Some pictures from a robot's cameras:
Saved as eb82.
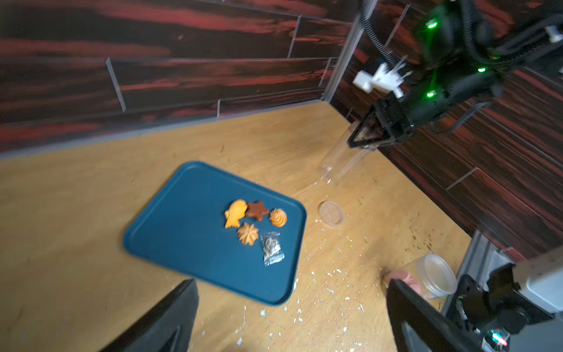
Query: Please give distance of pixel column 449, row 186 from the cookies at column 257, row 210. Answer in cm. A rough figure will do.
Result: About 64 cm.
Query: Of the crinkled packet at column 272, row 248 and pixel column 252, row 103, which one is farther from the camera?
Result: Pixel column 252, row 103.
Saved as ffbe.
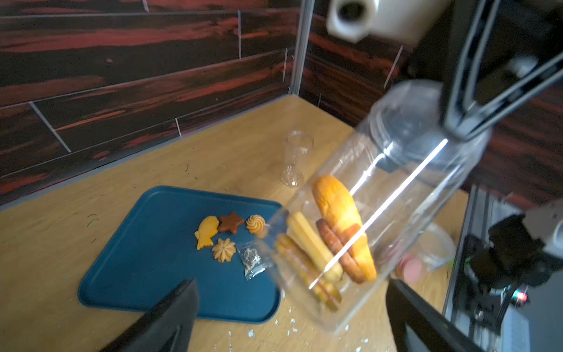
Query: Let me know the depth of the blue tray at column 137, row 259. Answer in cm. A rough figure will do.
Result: About 34 cm.
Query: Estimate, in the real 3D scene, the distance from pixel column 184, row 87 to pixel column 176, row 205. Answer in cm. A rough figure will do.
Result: About 31 cm.
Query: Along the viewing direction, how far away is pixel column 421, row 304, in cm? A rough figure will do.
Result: About 8 cm.
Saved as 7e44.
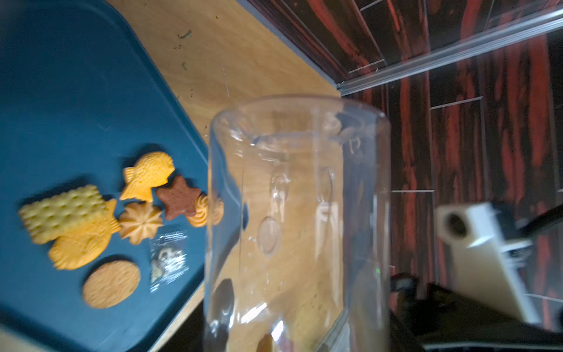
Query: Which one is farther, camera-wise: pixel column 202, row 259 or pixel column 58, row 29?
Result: Pixel column 202, row 259.
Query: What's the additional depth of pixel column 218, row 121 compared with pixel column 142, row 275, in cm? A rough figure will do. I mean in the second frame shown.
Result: About 35 cm.
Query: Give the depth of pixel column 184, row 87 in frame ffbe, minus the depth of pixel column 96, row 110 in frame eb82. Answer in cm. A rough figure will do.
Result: 12 cm.
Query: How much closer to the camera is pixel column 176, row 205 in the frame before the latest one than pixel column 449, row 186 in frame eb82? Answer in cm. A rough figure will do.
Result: 24 cm.
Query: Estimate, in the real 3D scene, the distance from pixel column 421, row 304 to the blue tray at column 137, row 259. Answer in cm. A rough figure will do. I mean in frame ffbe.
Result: About 42 cm.
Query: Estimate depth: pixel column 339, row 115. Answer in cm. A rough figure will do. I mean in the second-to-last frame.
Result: About 79 cm.
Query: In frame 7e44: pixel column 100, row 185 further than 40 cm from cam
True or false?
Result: False.
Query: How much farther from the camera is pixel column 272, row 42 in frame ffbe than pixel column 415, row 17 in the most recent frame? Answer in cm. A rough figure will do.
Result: 24 cm.
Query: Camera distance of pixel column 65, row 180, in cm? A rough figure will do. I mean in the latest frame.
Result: About 18 cm.
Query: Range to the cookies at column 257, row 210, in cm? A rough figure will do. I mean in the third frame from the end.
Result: About 43 cm.
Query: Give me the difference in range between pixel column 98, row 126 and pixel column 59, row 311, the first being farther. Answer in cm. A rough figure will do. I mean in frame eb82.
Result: About 17 cm.
